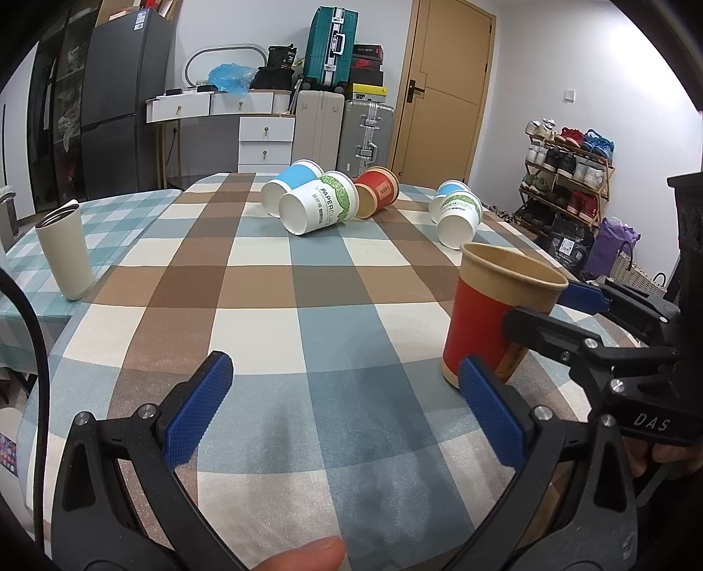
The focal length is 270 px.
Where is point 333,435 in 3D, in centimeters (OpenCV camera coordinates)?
(-0.7, 8.7, 13.2)

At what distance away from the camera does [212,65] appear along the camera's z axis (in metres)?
1.38

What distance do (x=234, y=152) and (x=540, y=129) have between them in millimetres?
2446

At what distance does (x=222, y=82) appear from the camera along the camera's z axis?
1.23 metres

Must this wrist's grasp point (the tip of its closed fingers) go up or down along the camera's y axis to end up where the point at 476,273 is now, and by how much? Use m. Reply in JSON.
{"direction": "up", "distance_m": 0.037}

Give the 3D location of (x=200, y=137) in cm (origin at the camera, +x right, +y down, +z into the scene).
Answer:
(-114.7, -111.3, 171.2)

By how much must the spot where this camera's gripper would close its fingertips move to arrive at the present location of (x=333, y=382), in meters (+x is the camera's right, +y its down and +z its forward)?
(-0.007, 0.032, 0.033)

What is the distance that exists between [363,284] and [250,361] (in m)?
0.13

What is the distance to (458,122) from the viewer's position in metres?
2.33

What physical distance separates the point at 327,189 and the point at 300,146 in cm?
151.6

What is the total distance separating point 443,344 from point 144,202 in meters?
0.83

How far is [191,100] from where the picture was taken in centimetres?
119.9

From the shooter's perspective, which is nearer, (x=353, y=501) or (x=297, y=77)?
(x=353, y=501)

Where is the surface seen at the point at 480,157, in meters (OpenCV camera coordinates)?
(1.538, -1.363, 2.577)

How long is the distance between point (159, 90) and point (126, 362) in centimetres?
225.2

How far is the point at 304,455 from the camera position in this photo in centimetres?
11.9

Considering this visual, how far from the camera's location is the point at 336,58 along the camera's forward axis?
53.08 inches

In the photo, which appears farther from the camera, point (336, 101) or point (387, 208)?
point (336, 101)

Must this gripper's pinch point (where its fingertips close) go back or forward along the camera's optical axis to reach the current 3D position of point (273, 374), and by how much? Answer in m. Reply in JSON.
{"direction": "forward", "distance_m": 0.031}

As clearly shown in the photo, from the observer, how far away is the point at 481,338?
0.14m

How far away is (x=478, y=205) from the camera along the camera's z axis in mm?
373

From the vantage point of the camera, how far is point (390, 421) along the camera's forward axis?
14.3 centimetres

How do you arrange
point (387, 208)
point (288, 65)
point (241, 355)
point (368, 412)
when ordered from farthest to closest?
point (288, 65) > point (387, 208) > point (241, 355) > point (368, 412)

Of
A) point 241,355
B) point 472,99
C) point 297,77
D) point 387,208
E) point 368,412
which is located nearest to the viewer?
point 368,412

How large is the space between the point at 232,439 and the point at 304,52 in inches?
91.11

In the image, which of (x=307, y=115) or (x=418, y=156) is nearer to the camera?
(x=307, y=115)

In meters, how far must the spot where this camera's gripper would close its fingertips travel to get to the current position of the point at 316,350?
0.06
